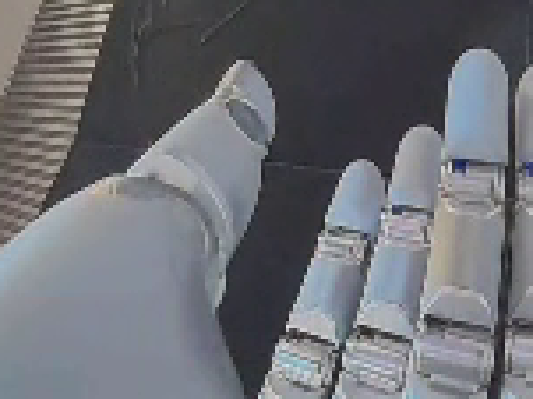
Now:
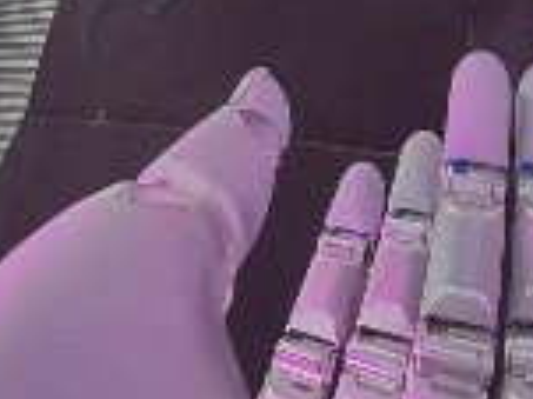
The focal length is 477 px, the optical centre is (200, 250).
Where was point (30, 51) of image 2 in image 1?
[78, 76]
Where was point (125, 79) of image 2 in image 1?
[176, 107]
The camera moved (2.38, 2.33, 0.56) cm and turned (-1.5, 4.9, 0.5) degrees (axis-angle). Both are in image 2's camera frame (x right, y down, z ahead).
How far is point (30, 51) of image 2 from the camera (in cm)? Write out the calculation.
Same point in image 1: (78, 76)
Lens distortion: too large to triangulate
Depth ≈ 135.7 cm
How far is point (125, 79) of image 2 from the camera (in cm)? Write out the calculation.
Same point in image 1: (176, 107)
Lens distortion: too large to triangulate
Depth ≈ 107.4 cm
